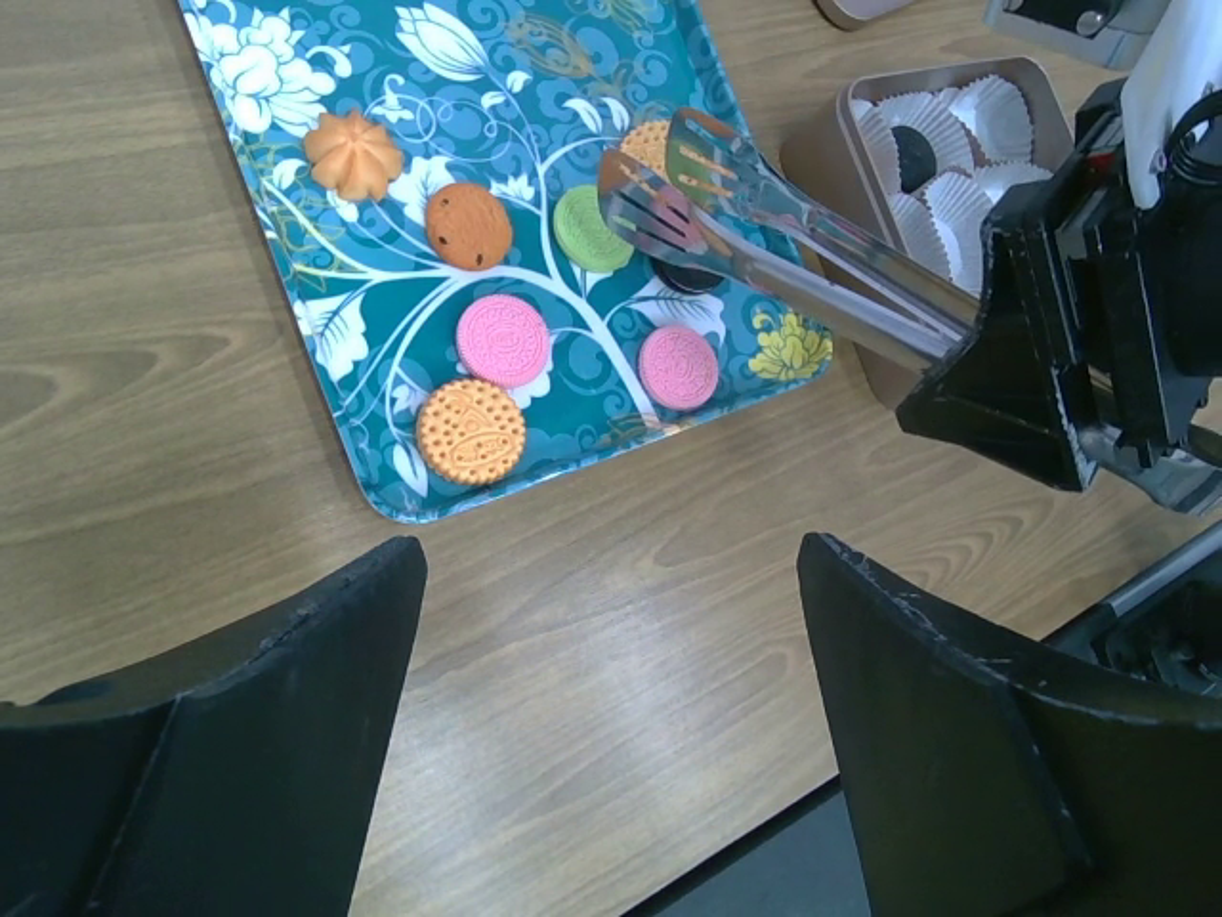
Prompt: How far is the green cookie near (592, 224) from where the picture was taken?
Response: 37.9 centimeters

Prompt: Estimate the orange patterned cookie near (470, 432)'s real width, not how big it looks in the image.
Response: 4.8 centimeters

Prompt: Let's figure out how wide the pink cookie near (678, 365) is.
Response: 4.4 centimeters

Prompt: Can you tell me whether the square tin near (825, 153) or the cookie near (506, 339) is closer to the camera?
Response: The cookie

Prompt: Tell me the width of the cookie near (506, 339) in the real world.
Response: 4.4 centimeters

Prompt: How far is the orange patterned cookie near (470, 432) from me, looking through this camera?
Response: 33.1 centimeters

